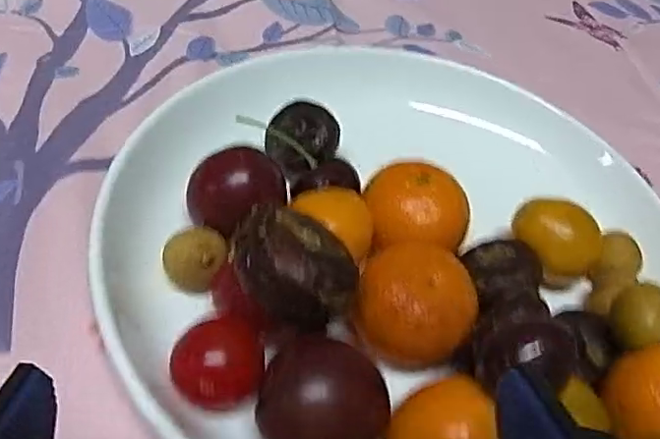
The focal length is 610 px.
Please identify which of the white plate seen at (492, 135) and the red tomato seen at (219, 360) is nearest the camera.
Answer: Between the white plate seen at (492, 135) and the red tomato seen at (219, 360), the one that comes first in depth is the red tomato.
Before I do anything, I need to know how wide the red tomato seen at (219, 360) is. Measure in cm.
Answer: The real width of the red tomato seen at (219, 360) is roughly 2.9 cm.
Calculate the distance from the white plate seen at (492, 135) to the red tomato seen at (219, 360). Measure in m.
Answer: Going straight from the white plate seen at (492, 135) to the red tomato seen at (219, 360) covers 0.200 m.
